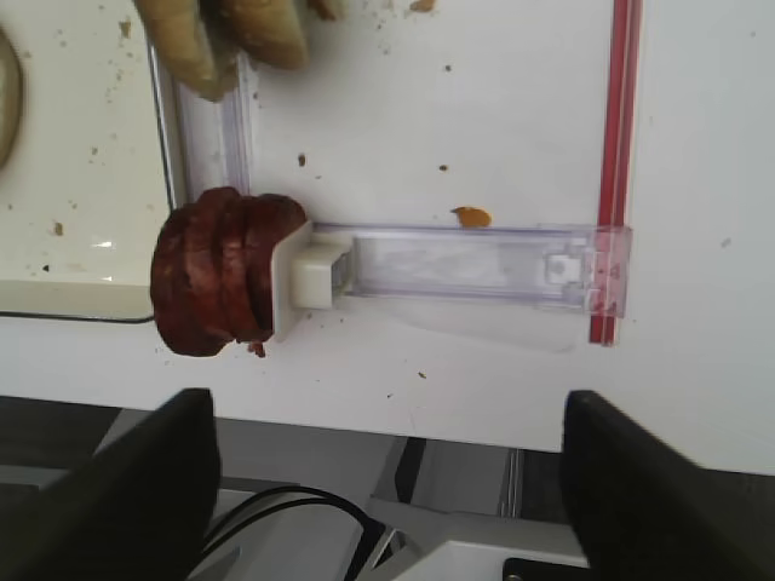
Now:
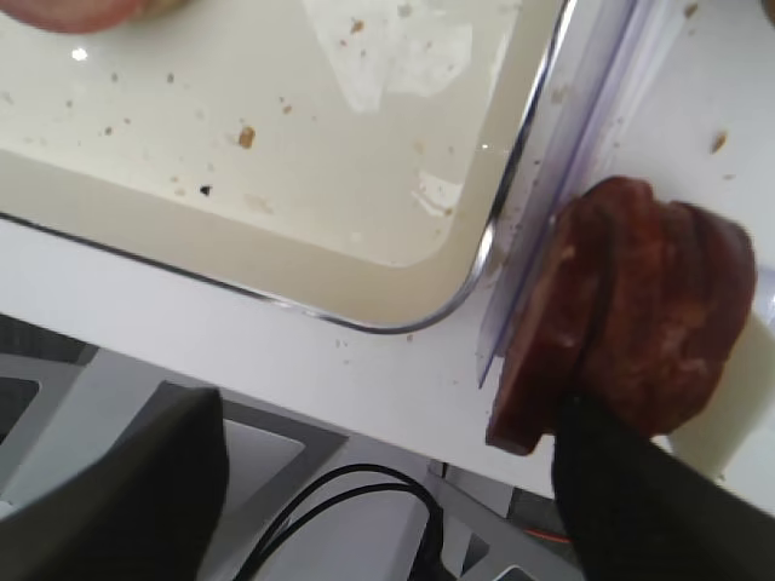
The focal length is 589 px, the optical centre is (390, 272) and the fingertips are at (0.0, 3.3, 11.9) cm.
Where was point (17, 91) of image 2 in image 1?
out of view
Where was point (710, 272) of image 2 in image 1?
[248, 221]
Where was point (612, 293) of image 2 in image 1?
[185, 242]
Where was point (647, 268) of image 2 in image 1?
[202, 224]
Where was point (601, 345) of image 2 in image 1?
[185, 269]
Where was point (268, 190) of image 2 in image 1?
[79, 258]
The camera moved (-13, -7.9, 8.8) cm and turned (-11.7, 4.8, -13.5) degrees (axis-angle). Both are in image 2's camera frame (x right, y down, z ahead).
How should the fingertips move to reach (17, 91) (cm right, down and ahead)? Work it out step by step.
Match in image 1: out of view, so can't triangulate
Estimated depth ≈ 19.0 cm
Right of the camera = (x − centre x) × depth ÷ focal length = (17 − 390) × 19.0 ÷ 589 = -12.0 cm
Down from the camera = (y − centre y) × depth ÷ focal length = (91 − 272) × 19.0 ÷ 589 = -5.8 cm
From the fingertips = (right, down, depth) − fingertips = (-12.0, -5.8, 19.0) − (0.0, 3.3, 11.9) = (-12.0, -9.1, 7.1) cm
Is that point where the fingertips would close? no
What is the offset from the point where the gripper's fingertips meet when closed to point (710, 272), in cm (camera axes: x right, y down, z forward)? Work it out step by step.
Match in image 1: (248, 221)
Lens distortion: small
Corrected for the turn = (248, 221) rotated by (11.7, -4.8, 13.5) degrees = (219, 53)
Shift in x = 219 − 710 = -491 px
Pixels from centre = 219 − 390 = -171 px
Depth = (focal length × move right − pixels from centre × move ahead) ÷ shift = (589 × (-13) − (-171) × 8.8) ÷ (-491) = (-7657 − (-1504.8)) ÷ (-491) = -6152.2 ÷ (-491) = 12.5 cm
Right of the camera = (x − centre x) × depth ÷ focal length = (710 − 390) × 12.5 ÷ 589 = 6.8 cm
Down from the camera = (y − centre y) × depth ÷ focal length = (272 − 272) × 12.5 ÷ 589 = 0.0 cm
From the fingertips = (right, down, depth) − fingertips = (6.8, 0.0, 12.5) − (0.0, 3.3, 11.9) = (6.8, -3.3, 0.6) cm
Is that point where the fingertips would close? no
